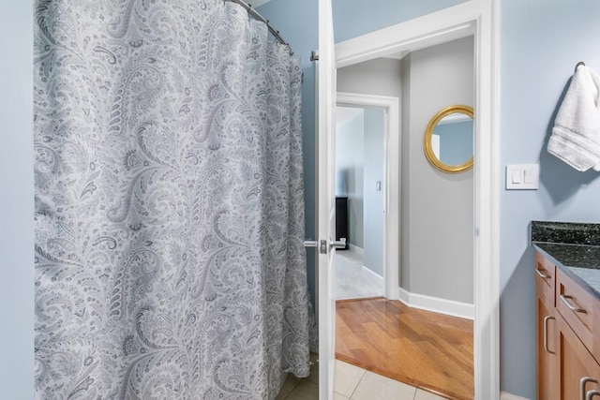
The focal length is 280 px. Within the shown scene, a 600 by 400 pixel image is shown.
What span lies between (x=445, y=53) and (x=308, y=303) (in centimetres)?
249

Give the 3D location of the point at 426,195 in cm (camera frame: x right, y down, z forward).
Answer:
(122, -5, 269)

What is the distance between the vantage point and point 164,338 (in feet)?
2.92

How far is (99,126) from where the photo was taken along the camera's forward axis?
81cm

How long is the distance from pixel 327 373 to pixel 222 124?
104 centimetres

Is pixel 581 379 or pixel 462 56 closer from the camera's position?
pixel 581 379

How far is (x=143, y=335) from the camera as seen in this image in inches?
34.0

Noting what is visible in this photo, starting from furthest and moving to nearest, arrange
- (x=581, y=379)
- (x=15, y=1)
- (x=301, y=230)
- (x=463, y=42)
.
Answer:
(x=463, y=42) → (x=301, y=230) → (x=581, y=379) → (x=15, y=1)

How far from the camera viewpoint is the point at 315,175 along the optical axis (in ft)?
6.19

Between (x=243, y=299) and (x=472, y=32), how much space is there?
5.85 ft

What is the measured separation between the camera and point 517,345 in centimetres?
133

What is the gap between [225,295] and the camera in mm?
1127

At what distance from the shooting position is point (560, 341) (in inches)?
38.8

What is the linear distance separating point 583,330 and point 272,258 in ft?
3.84

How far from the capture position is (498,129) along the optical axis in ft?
4.40

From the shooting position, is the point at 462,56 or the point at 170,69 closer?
the point at 170,69

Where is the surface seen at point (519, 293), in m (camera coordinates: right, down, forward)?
(1.05, 0.45, 1.33)

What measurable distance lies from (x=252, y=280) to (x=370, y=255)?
260 cm

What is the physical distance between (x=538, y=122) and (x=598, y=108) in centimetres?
19

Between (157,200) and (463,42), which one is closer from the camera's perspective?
(157,200)

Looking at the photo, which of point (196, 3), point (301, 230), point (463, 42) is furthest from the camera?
point (463, 42)

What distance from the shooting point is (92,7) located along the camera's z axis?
2.54 ft

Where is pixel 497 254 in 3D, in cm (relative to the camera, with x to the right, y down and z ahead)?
(96, 26, 135)
